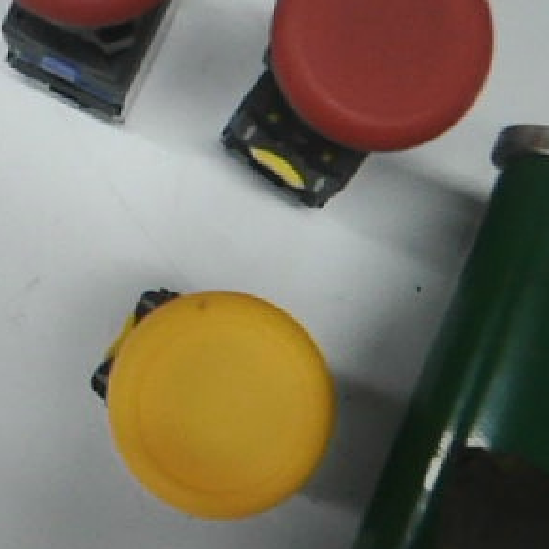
Q1. Which side of the yellow button seen at (x=219, y=383) is the inner side, facing the red button seen at (x=383, y=34), in the image, right or left?
a. right b. left
A1. a

Q2. If a caption for this image read 'the red button seen at (x=383, y=34) is on the left, the yellow button seen at (x=219, y=383) is on the right', would the caption contain an error?
a. yes b. no
A2. a

Q3. In a coordinate system for this image where y increases upward, would the red button seen at (x=383, y=34) get a higher y value than the yellow button seen at (x=219, y=383)?
a. no b. yes
A3. b

Q4. With y measured upward from the image's bottom edge, is the y of the red button seen at (x=383, y=34) greater than the y of the yellow button seen at (x=219, y=383)?
a. no b. yes
A4. b

